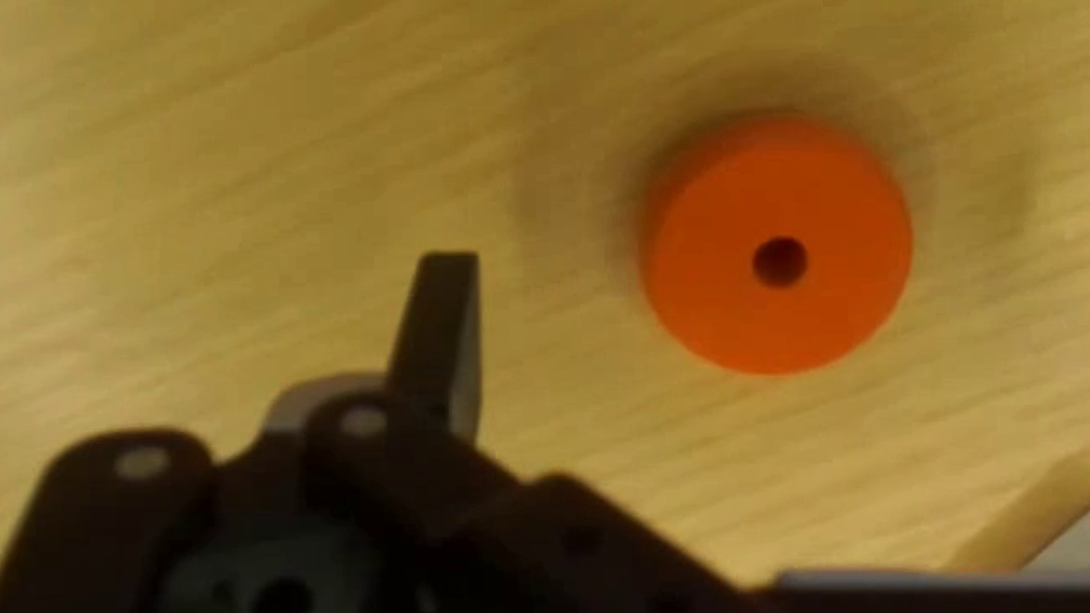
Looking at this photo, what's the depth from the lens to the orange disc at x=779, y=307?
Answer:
Somewhere near 6.6 inches.
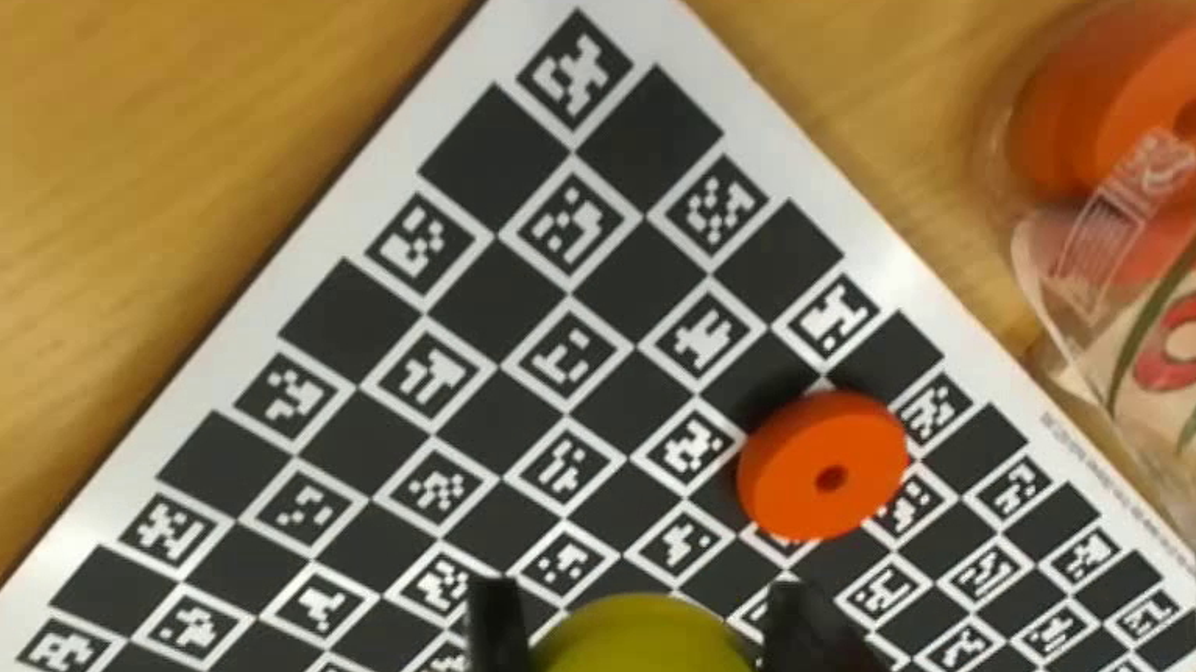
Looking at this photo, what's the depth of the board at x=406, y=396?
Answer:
Somewhere near 8.9 inches.
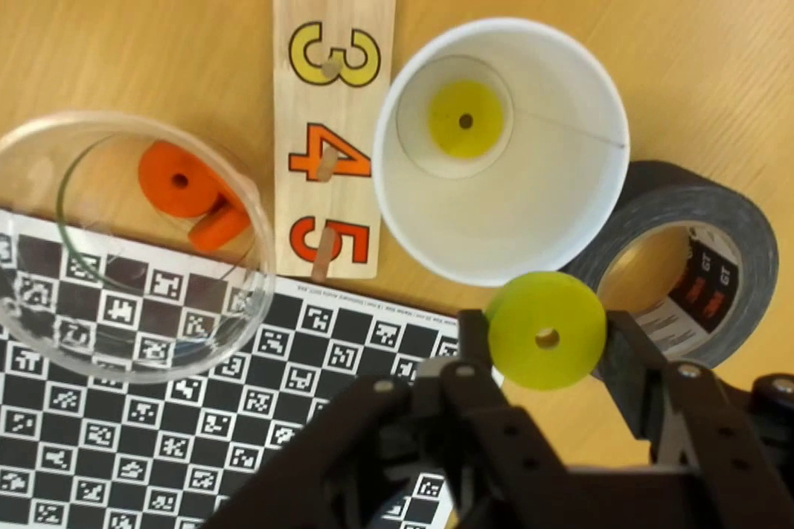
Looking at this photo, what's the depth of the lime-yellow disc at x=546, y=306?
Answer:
Somewhere near 6.5 inches.
